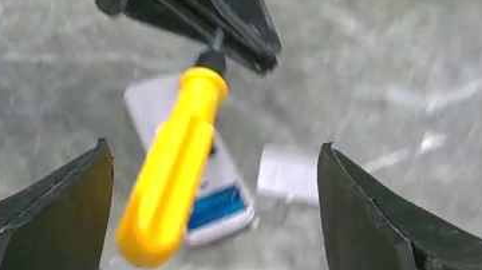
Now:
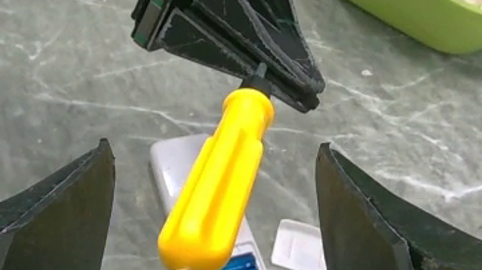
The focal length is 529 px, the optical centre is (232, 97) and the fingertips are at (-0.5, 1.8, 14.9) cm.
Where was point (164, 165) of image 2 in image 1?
[138, 107]
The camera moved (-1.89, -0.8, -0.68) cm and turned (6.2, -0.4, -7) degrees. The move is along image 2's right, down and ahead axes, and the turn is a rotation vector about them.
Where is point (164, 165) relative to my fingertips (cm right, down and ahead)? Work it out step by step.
Match in image 1: (138, 107)
Lens distortion: small
Without the rotation = (138, 107) rotated by (-6.2, 0.4, 7) degrees = (137, 153)
Disparity in x = 137 - 164 = -27 px
Pixels from centre = 137 - 232 = -95 px
Depth = (focal length × move right - pixels from centre × move ahead) / disparity = (529 × (-1.89) - (-95) × (-0.68)) / (-27) = (-999.81 - 64.6) / (-27) = -1064.41 / (-27) = 39.4 cm
Right of the camera = (x - centre x) × depth / focal length = (164 - 232) × 39.4 / 529 = -5.1 cm
Down from the camera = (y - centre y) × depth / focal length = (165 - 97) × 39.4 / 529 = 5.1 cm
From the fingertips = (right, down, depth) - fingertips = (-5.1, 5.1, 39.4) - (-0.5, 1.8, 14.9) = (-4.6, 3.3, 24.5) cm
Between the fingers? no
